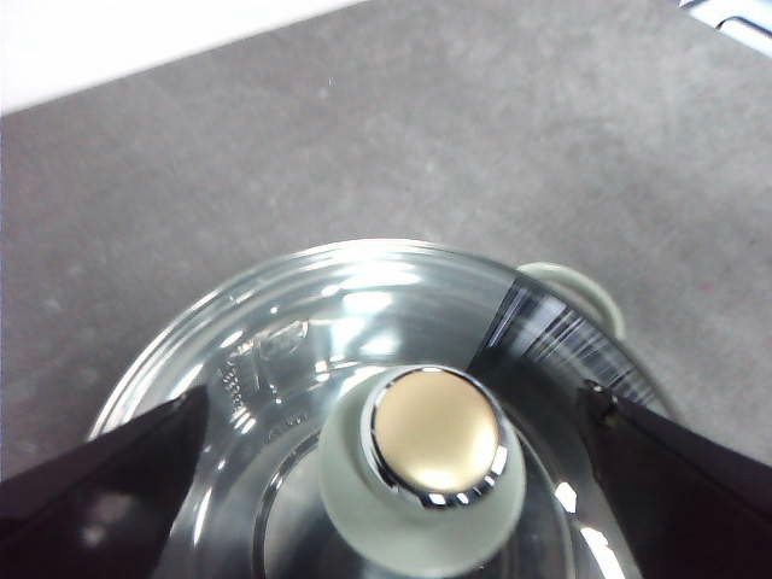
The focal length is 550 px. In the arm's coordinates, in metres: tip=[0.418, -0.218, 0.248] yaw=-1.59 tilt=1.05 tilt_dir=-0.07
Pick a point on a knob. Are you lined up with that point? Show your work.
Knob: pixel (437, 434)
Going straight down, the gripper lands at: (383, 467)
Gap right in the image ≈ 0.017 m
Gap up in the image ≈ 0.010 m
Image right, in the arm's axes = (cos(yaw), sin(yaw)) = (cos(-1.59), sin(-1.59)) = (-0.019, -1.000)
Image up, in the arm's axes = (-sin(yaw), cos(yaw)) = (1.000, -0.019)
Move = gap right × image right + gap up × image up = 0.017 × (-0.019, -1.000) + 0.010 × (1.000, -0.019) = (0.010, -0.017) m
Target = tip + move = (0.418, -0.218) + (0.010, -0.017) = (0.428, -0.235) m
Length of the move = √(0.010² + (-0.017)²) = 0.01972 m
Lined up (within 0.02 m)? 0.01972 < 0.02, so yes
